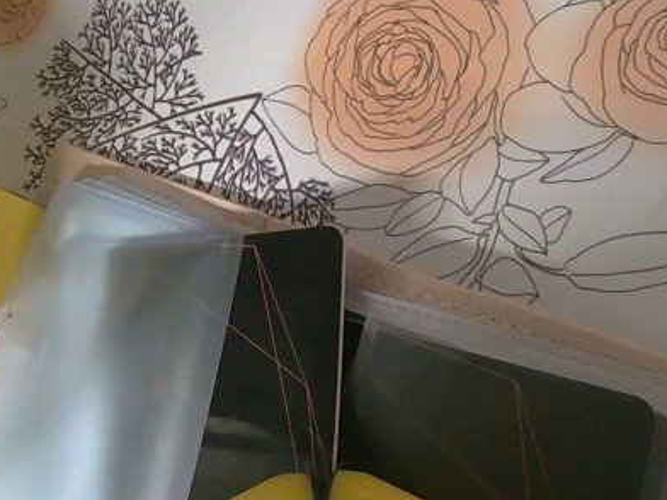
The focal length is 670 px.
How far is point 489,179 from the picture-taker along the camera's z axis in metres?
0.108

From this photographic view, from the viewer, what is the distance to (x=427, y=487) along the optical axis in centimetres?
10.1

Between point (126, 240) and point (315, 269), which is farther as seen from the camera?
point (126, 240)

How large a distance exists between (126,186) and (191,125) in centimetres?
1.9

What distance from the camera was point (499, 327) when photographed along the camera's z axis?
10.5cm

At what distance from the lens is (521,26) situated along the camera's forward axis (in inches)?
4.23

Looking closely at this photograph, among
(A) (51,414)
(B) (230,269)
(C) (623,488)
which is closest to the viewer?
(C) (623,488)

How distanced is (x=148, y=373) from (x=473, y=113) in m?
0.076

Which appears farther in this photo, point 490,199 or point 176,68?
point 176,68

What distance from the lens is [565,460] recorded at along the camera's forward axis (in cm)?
9.5

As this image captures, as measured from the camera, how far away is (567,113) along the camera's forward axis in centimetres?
10.3

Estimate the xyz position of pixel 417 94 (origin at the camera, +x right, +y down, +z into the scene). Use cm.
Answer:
(1.4, -2.6, 11.4)

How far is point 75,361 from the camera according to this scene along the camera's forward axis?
135mm

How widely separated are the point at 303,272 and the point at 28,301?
72 millimetres

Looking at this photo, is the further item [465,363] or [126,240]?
[126,240]

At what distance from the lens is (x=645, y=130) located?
0.324 feet

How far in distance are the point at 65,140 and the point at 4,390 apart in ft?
0.190

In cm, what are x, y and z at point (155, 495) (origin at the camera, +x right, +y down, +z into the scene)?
(-3.3, 4.6, 12.3)

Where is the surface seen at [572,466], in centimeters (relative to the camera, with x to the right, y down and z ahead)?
(3.4, 3.1, 9.5)

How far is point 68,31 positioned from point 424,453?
4.73 inches

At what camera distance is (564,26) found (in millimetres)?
105

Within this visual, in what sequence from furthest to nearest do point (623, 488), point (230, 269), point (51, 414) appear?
1. point (51, 414)
2. point (230, 269)
3. point (623, 488)
